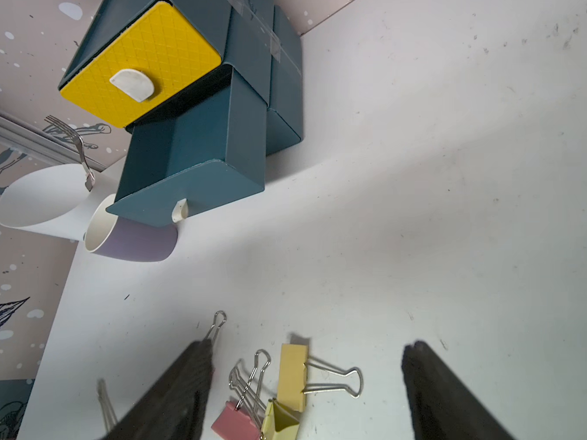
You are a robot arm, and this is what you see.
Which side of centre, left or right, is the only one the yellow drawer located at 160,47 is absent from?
right
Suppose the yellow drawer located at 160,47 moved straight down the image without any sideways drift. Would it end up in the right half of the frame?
no
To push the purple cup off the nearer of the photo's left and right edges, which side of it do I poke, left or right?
right
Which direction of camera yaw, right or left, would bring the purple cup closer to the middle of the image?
left
